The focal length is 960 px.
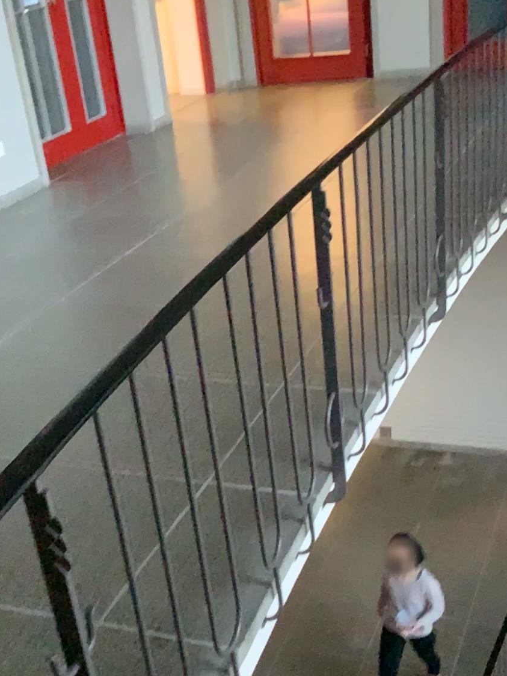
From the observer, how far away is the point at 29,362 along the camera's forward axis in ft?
12.7

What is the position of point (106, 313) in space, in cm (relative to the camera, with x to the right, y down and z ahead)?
(-65, -11, 426)

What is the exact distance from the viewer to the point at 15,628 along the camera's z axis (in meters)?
2.37

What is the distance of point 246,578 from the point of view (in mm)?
2493

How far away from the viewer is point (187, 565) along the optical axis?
2514 mm

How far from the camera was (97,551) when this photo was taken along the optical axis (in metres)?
2.48

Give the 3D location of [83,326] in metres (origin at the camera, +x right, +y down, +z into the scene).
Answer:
(-0.74, -0.05, 4.15)

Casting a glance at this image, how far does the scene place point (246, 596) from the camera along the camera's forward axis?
243 cm

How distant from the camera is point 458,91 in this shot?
4.04m

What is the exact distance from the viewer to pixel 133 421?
182 cm

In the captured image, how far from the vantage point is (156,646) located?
2.22 meters
